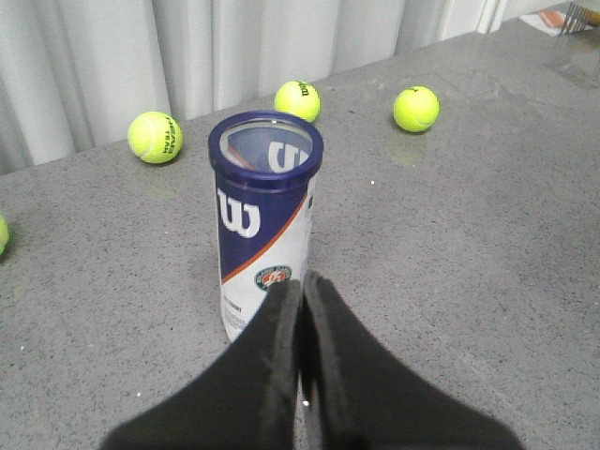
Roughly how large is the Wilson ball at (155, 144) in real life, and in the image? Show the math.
True size ≈ 6.4 cm
Edge pixels: (155, 112), (155, 163)
Size in the image = 163 - 112 = 51 px
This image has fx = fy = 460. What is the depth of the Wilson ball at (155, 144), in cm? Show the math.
Depth = focal length × true size / size in the image = 460 × 6.4 / 51 = 57.7 cm
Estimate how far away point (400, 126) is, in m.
0.700
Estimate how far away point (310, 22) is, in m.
0.739
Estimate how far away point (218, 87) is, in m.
0.695
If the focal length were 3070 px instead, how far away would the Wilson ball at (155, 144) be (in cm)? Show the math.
Depth = focal length × true size / size in the image = 3070 × 6.4 / 51 = 385.3 cm
